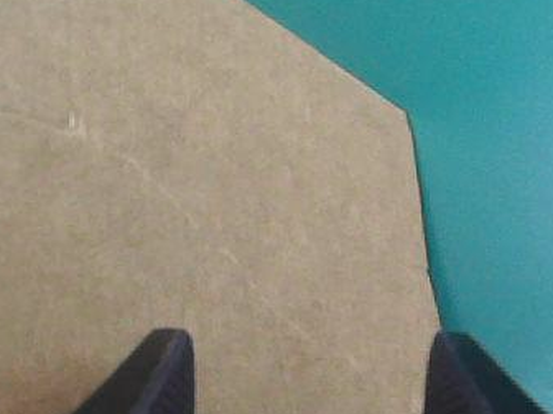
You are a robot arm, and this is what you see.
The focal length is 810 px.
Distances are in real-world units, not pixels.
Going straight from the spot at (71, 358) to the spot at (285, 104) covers 0.098 metres.
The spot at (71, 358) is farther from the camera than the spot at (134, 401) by 0.029 metres.
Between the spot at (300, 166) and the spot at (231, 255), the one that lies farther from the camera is the spot at (300, 166).
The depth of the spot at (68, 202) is 0.133 metres.
